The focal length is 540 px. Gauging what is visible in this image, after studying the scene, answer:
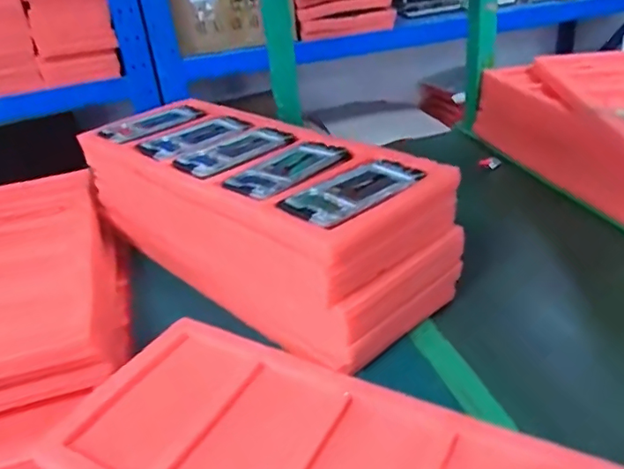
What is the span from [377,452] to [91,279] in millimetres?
482

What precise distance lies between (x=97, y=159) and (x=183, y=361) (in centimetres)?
43.7

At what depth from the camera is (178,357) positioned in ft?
1.960

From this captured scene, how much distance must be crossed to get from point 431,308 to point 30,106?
1.464 metres

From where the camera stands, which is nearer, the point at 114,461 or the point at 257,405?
the point at 114,461

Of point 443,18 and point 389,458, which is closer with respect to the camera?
point 389,458

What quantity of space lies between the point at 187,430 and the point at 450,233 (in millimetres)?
354

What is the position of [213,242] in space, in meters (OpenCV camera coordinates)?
(-0.125, 0.011, 0.694)

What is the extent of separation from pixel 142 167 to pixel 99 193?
0.201 meters

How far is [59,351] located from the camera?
0.538 metres

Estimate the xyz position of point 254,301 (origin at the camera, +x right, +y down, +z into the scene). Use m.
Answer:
(-0.072, 0.084, 0.678)

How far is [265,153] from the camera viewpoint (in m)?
0.704

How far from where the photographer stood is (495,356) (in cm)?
98.7

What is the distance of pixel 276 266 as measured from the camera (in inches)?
24.65

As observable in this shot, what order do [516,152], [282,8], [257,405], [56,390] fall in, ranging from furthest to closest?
[516,152] → [282,8] → [56,390] → [257,405]

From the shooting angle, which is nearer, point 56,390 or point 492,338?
point 56,390

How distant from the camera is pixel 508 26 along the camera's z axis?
2018 mm

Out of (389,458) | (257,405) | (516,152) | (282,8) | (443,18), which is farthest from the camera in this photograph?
(443,18)

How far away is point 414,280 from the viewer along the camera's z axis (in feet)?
1.942

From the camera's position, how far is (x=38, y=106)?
1620mm

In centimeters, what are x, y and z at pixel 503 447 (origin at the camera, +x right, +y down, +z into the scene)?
(16.4, 18.2, 46.6)

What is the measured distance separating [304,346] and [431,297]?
158 millimetres

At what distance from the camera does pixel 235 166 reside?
67.8cm
